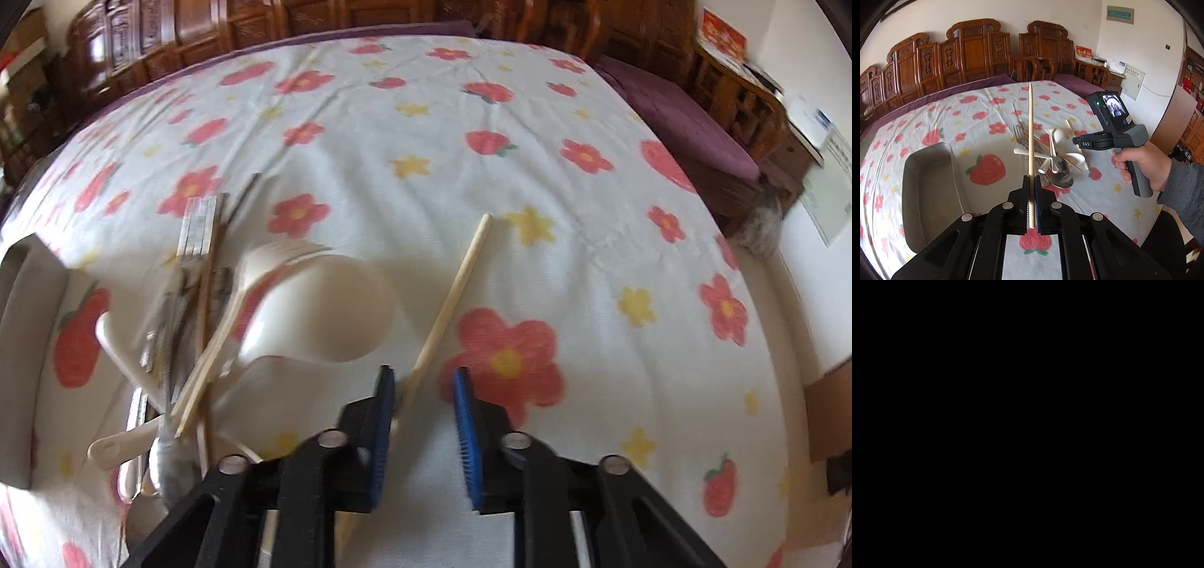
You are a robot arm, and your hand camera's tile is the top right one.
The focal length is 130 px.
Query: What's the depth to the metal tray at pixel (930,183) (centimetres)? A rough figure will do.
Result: roughly 22 cm
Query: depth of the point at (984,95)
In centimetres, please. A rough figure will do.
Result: roughly 52 cm
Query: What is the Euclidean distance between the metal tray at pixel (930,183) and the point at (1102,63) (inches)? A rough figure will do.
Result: roughly 80 in
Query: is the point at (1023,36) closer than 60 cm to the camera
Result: no
